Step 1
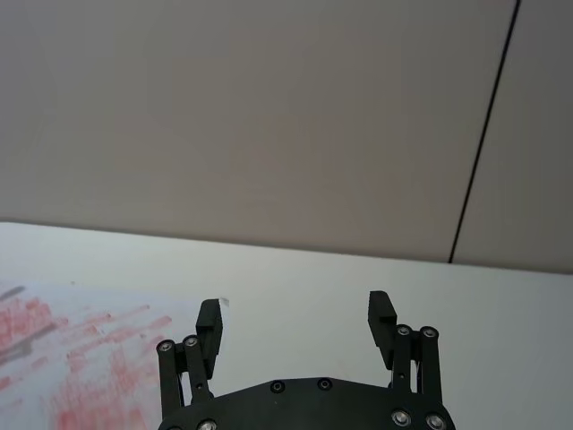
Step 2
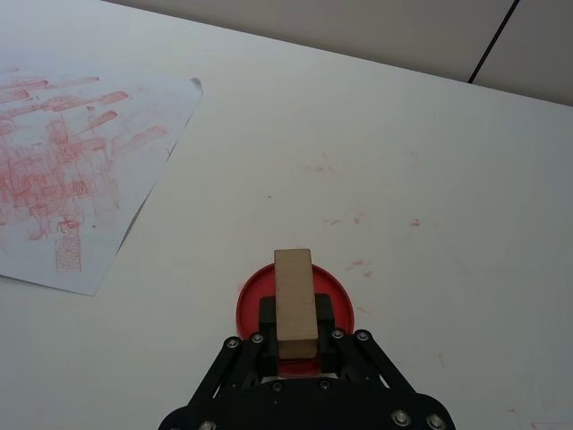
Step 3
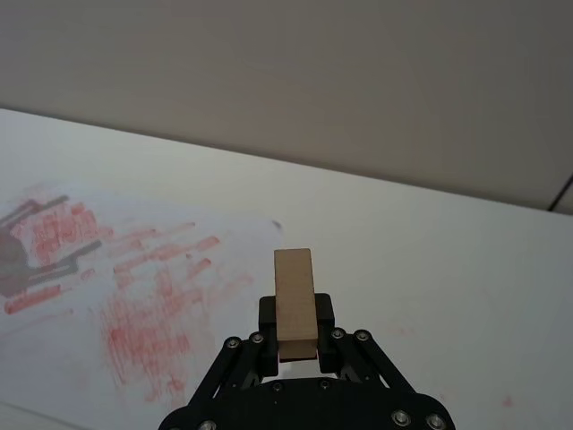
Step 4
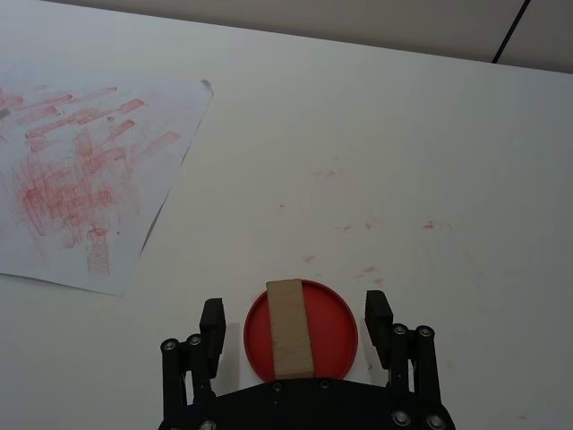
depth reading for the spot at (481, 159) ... 27.4 centimeters
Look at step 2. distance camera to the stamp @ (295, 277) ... 16.4 centimeters
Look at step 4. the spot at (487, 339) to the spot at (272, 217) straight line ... 14.9 centimeters
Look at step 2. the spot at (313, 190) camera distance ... 25.4 centimeters
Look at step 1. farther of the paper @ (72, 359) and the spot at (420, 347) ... the paper @ (72, 359)
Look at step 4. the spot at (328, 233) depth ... 23.8 centimeters
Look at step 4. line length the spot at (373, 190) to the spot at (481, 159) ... 9.4 centimeters
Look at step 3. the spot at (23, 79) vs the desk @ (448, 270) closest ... the desk @ (448, 270)
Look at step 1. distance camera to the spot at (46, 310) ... 37.6 centimeters
